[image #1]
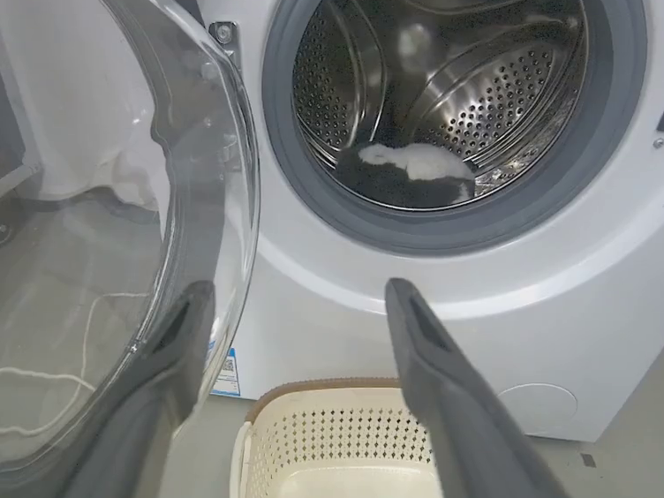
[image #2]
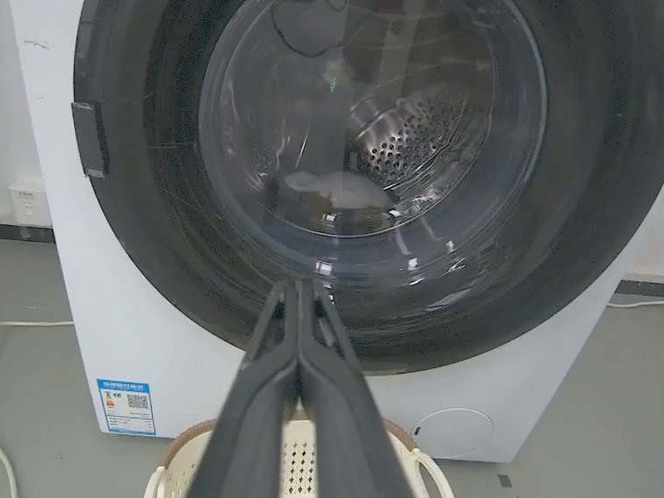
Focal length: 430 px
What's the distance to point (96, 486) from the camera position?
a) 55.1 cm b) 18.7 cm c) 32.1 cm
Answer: a
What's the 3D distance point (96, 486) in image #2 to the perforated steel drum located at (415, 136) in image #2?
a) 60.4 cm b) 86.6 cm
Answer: a
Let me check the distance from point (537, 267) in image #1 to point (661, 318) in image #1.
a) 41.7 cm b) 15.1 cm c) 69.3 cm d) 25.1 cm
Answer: b
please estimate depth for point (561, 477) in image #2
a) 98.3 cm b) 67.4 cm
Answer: b
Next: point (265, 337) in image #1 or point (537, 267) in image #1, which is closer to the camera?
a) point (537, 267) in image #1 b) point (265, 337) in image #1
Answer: a
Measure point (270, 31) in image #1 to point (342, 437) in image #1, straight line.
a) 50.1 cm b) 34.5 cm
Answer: a
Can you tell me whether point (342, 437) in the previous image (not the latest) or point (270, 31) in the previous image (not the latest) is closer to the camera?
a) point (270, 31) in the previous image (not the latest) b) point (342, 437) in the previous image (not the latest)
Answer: a
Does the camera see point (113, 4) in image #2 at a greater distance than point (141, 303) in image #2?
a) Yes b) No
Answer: b
